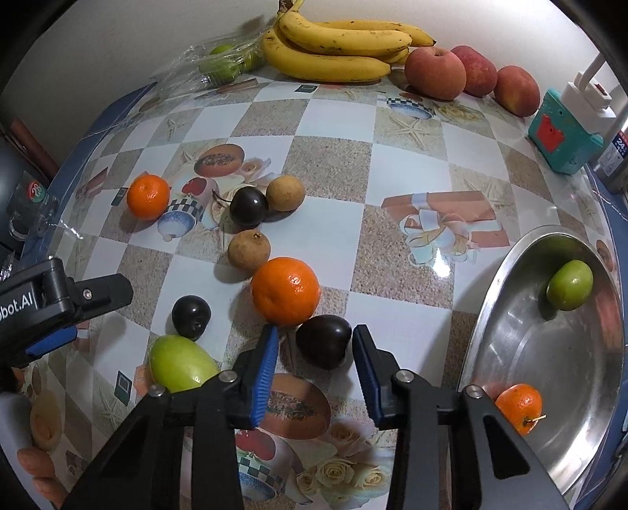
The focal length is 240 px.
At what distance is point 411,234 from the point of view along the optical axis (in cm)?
14.9

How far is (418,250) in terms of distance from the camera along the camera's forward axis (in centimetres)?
14.5

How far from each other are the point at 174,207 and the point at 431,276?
0.209 meters

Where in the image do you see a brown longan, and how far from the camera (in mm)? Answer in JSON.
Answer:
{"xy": [249, 249], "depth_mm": 133}

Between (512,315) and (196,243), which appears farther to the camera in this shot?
(196,243)

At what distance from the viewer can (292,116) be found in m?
0.197

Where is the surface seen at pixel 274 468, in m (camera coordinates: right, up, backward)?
(-0.023, -0.122, -0.109)

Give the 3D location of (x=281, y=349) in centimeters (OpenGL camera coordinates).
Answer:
(-1.8, -4.7, -13.5)

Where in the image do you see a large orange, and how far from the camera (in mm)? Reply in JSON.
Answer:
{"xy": [285, 291], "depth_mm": 114}

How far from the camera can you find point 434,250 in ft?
0.472

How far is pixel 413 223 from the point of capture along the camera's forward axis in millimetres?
151

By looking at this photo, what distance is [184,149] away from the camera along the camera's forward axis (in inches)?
8.07

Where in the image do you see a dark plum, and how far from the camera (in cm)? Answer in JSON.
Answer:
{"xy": [324, 341], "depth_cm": 11.4}

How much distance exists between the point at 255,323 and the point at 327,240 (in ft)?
0.226

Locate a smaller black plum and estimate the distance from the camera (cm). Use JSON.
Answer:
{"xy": [191, 317], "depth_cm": 12.8}

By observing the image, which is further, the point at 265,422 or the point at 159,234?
the point at 159,234

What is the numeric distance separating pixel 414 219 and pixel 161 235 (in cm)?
19.9

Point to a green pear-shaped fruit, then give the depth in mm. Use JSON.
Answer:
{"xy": [181, 365], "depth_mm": 105}

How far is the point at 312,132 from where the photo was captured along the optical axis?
0.611 feet

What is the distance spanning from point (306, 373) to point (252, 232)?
3.48 inches

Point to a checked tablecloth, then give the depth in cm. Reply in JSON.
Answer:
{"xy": [338, 165], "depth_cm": 17.2}

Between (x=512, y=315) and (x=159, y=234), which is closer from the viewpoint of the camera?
(x=512, y=315)

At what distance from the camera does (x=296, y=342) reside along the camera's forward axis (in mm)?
125
